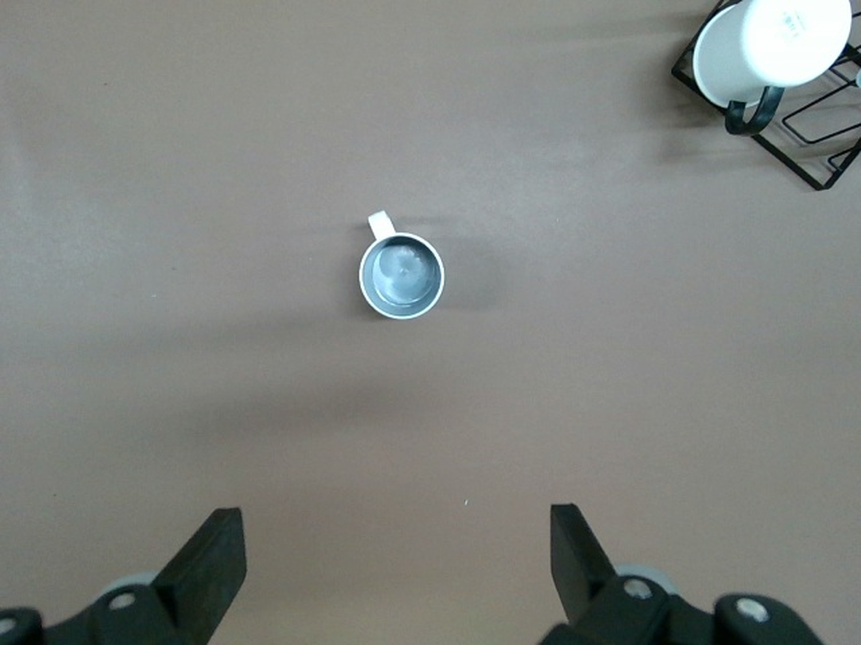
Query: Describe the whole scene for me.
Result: A small mug with a white handle and a bluish-grey inside stands on a plain greyish-brown surface, seen from above. In the top right corner, a white mug with a black handle rests upside down on a black wire rack. Two dark gripper fingers reach in from the bottom edge.
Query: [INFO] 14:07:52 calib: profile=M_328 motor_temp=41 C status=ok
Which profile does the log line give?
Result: M_328
Query: distance gripper fingertips→the smooth glazed cup at [401, 274]? [m]
Result: 0.433 meters
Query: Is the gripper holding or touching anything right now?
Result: No, the gripper's fingers are open and not touching any object.
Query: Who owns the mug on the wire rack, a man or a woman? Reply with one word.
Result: Unknown
